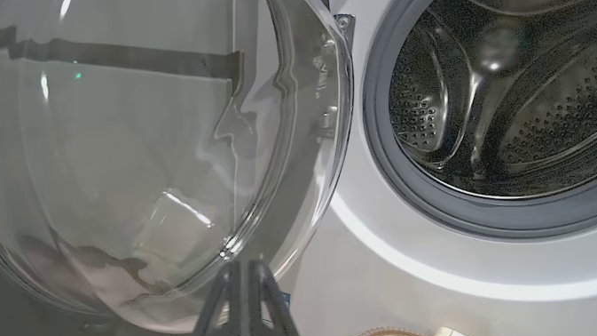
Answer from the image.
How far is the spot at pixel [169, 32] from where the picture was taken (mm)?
Around 281 millimeters.
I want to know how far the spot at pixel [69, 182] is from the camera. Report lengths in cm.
Around 26.1 centimeters.
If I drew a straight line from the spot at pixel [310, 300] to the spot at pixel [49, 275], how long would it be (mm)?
Around 472 millimeters.
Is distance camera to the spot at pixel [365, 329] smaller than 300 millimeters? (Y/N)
N.
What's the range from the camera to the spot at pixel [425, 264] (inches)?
Around 23.6 inches.
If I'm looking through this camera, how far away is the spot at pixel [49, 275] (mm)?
Around 265 millimeters.
